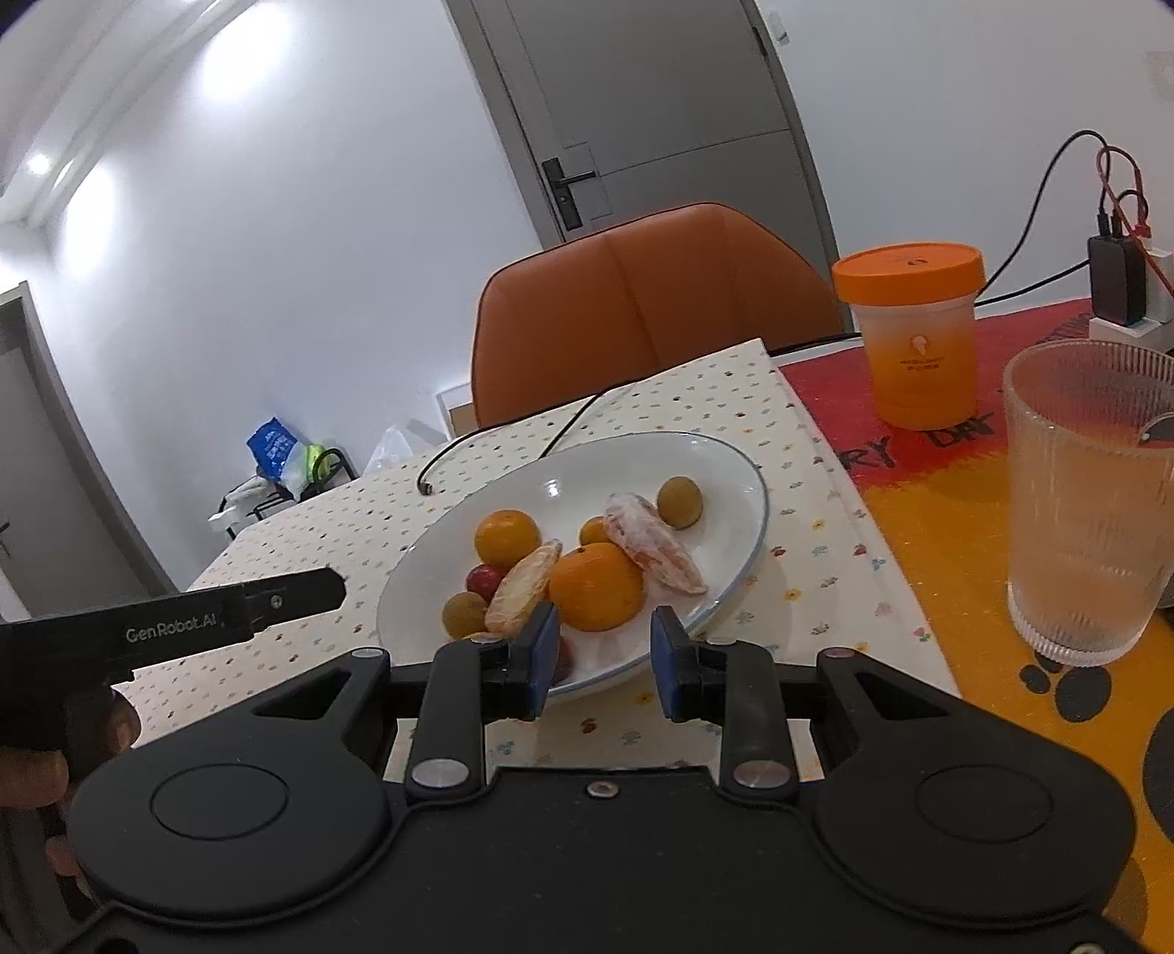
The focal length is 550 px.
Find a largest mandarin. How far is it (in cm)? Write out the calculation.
Location: (596, 591)
Edges: (571, 551), (624, 624)
Size in pixels = √((624 - 571)² + (624 - 551)²) = 90 px
Real size ≈ 4.1 cm
Depth = focal length × real size / size in pixels = 550 × 4.1 / 90 = 25.1 cm
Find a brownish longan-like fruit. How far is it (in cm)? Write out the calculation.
Location: (679, 501)
Edges: (662, 485), (698, 521)
Size in pixels = √((698 - 662)² + (521 - 485)²) = 51 px
Real size ≈ 2.7 cm
Depth = focal length × real size / size in pixels = 550 × 2.7 / 51 = 29.1 cm
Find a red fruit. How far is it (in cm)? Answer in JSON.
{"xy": [483, 580], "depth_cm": 28.1}
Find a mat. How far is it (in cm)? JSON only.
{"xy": [947, 500], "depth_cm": 24.8}
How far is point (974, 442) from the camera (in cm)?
27.9
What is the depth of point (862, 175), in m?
1.106
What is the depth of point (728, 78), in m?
1.278
